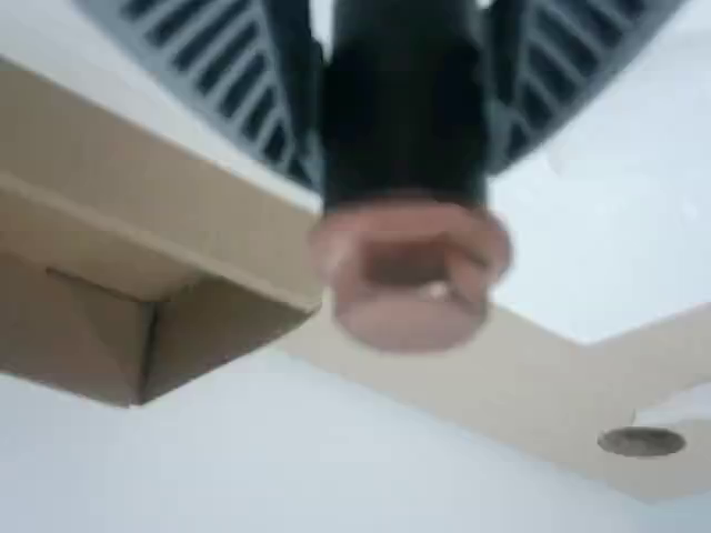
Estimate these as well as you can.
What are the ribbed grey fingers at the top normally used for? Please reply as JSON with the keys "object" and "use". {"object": "ribbed grey gripper fingers", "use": "grasping and holding objects"}
What's the spatial distance between the point at x=406, y=100 and the surface at x=357, y=140 (cm)? 1.5
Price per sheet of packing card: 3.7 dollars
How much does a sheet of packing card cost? A sheet of packing card costs 3.7 dollars.
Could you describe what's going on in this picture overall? A dark, cylindrical object with a pinkish end sits between two ribbed grey gripper fingers at the top of a blurry view. Tan, cardboard-like pieces lie on either side, one with a recessed shape on the left and one with a round hole on the right. The background is pale and mostly plain.
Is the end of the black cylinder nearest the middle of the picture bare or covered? Covered by a pinkish piece
